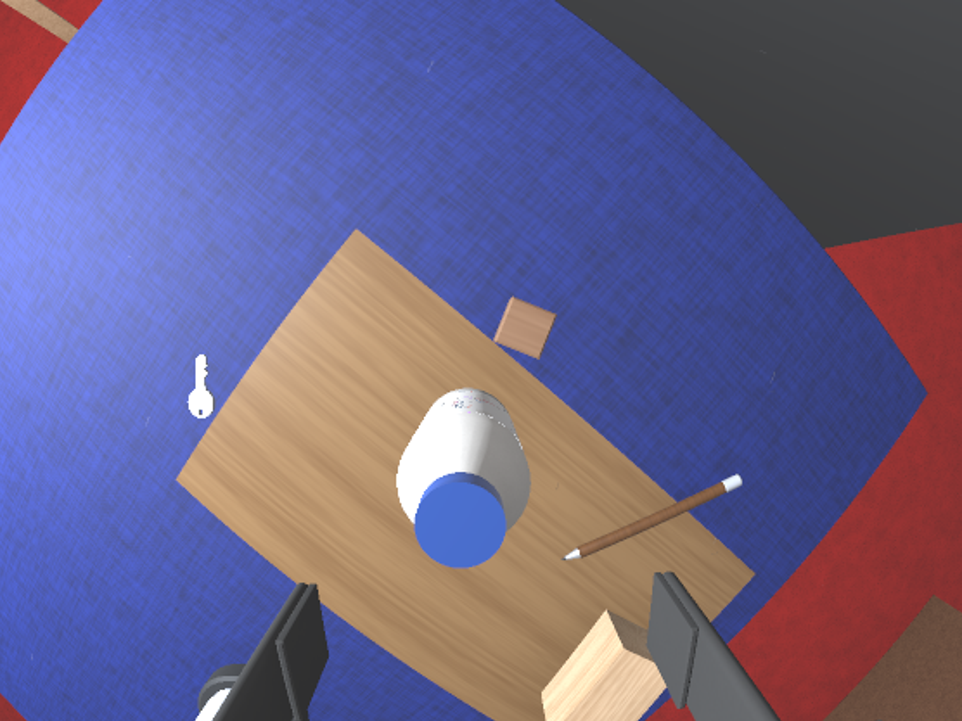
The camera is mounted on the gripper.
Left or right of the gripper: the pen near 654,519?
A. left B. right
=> B
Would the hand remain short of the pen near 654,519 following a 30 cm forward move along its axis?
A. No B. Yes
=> A
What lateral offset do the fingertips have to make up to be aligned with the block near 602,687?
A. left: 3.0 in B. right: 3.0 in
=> B
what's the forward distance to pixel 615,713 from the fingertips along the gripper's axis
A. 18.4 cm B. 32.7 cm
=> A
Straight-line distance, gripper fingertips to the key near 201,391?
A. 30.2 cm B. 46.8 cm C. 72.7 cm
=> A
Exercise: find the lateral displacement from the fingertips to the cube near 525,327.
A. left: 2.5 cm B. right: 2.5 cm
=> B
